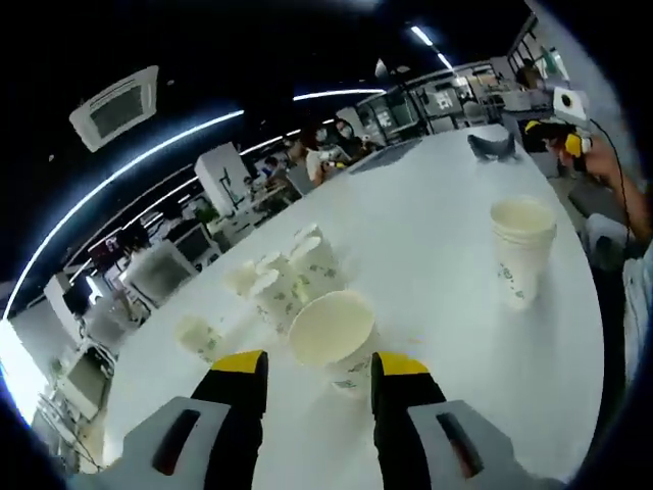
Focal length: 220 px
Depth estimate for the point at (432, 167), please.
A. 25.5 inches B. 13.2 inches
A.

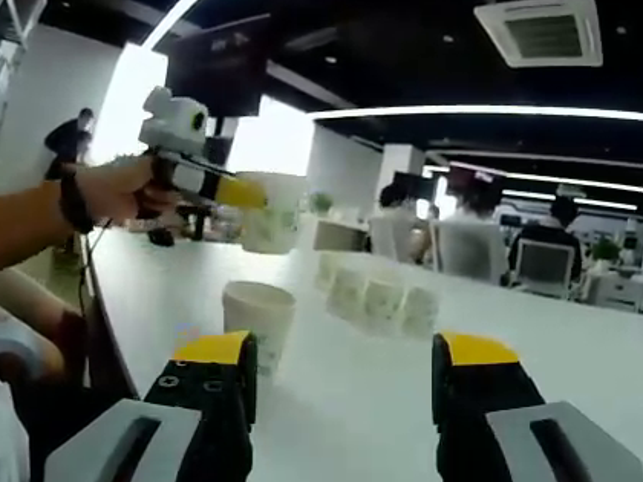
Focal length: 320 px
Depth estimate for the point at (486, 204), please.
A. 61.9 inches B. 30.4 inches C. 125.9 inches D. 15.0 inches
A.

